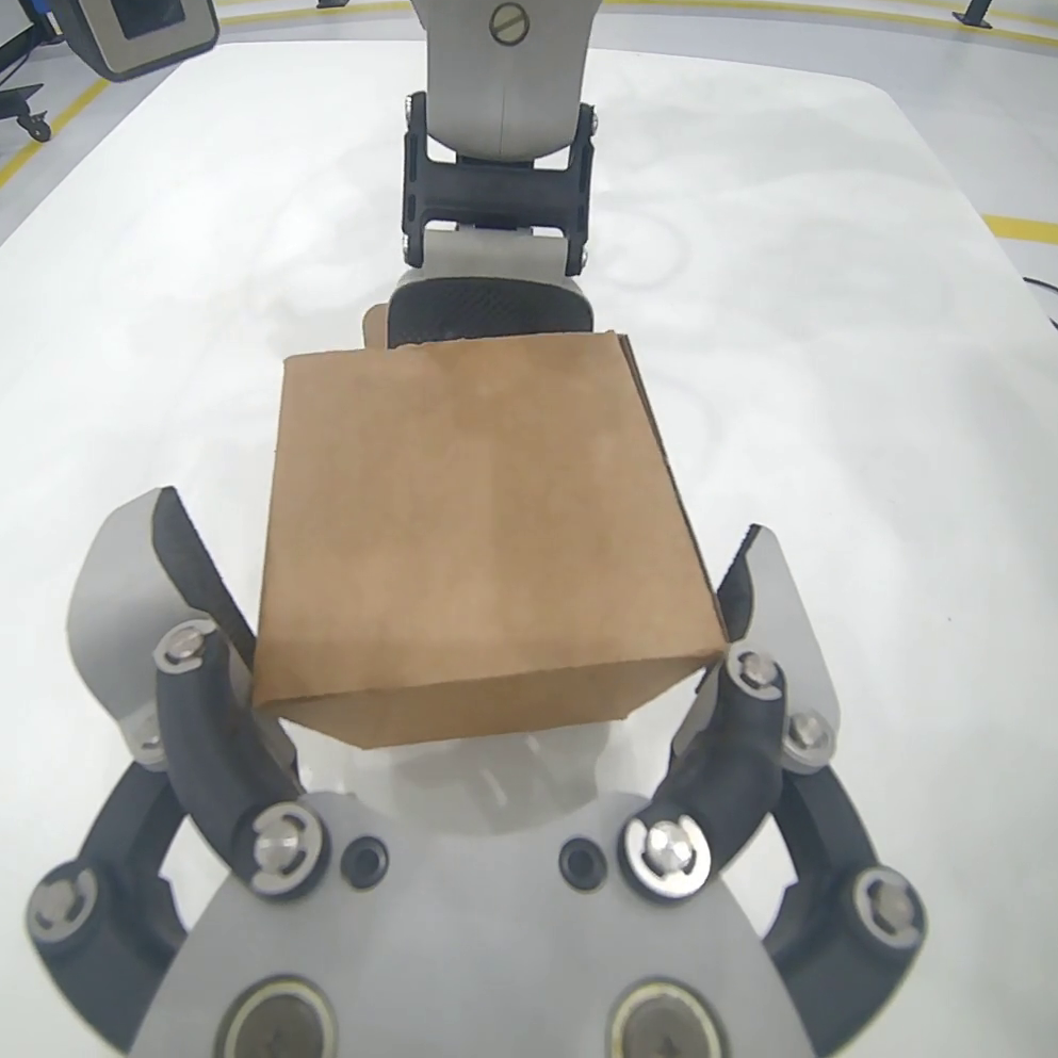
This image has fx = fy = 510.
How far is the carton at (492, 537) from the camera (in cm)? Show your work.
True size ≈ 8.2 cm
Opposite edges: (265, 557), (688, 520)
Apparent size = √((688 − 265)² + (557 − 520)²) = 425 px
Distance from the camera = focal length × true size ÷ apparent size = 510 × 8.2 ÷ 425 = 9.8 cm
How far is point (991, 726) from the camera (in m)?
0.150
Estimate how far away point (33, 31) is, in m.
2.349
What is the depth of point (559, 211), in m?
0.133
